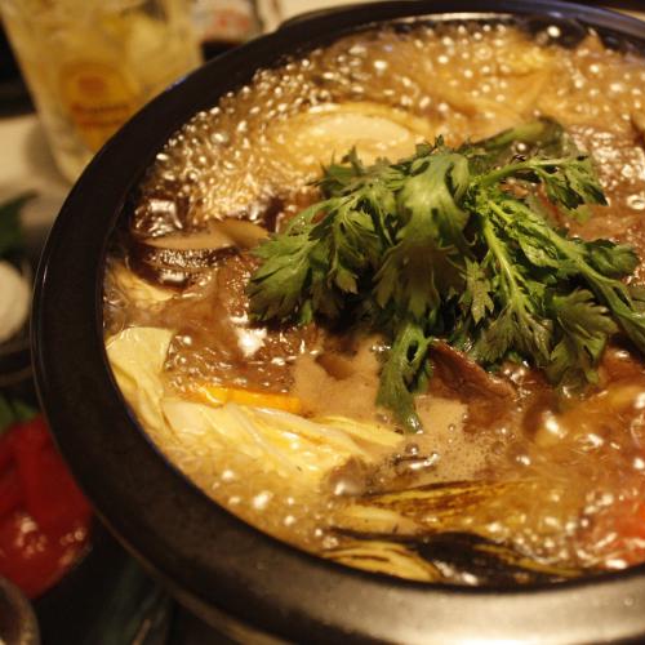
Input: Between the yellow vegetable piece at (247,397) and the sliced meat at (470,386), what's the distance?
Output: My estimate is 66 millimeters.
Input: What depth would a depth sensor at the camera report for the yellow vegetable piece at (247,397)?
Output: Close to 406 millimeters.
